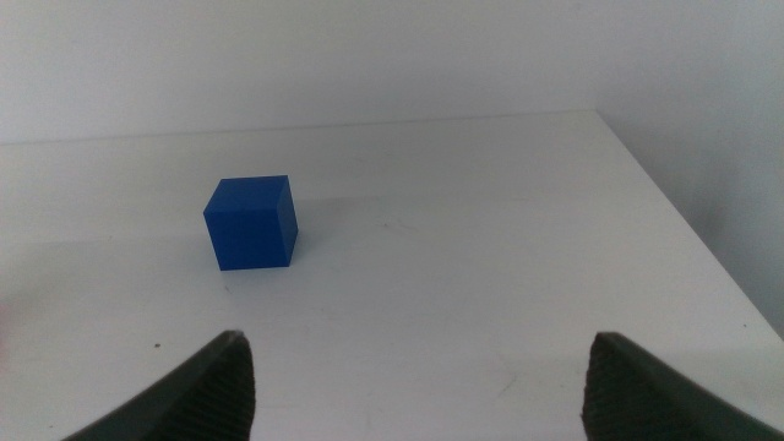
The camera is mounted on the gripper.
In order to align with the blue cube, should the arm translate left or right?
Left.
how far forward must the claw go to be level with the blue cube
Report lengths in mm.
259mm.
